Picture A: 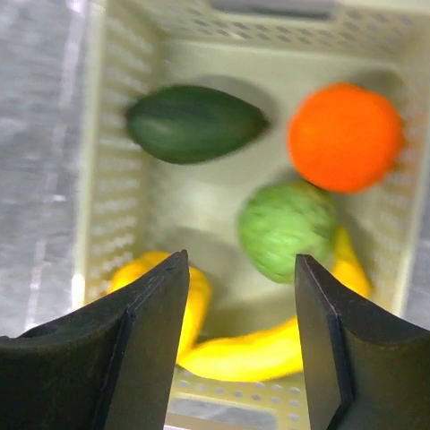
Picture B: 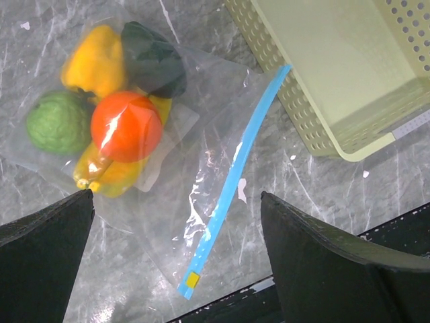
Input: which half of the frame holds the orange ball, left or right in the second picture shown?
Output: left
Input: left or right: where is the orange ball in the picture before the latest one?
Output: right
